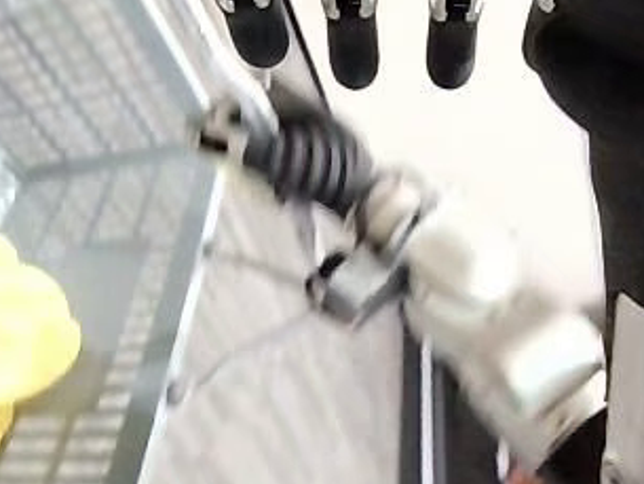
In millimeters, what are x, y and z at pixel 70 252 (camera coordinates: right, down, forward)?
(-214, 9, 598)

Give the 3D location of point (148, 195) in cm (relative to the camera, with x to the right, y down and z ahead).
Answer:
(-15.1, -4.2, 60.4)

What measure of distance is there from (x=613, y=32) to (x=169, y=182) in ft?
1.856

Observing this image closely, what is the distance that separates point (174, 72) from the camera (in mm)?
562

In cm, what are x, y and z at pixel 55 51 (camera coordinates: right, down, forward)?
(-21.2, -15.5, 55.9)

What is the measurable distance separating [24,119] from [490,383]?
0.491 metres

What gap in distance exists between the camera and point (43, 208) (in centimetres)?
63.1

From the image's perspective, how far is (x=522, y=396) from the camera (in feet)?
1.017

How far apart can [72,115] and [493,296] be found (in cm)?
43.8

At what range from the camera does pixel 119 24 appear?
20.76 inches

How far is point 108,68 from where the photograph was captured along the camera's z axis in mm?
567

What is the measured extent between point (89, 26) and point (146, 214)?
15.9 cm

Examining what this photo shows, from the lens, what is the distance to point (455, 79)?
193mm

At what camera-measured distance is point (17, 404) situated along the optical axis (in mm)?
525

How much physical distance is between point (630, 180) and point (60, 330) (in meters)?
0.512

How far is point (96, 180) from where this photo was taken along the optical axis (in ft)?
2.067

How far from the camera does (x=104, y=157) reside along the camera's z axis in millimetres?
640
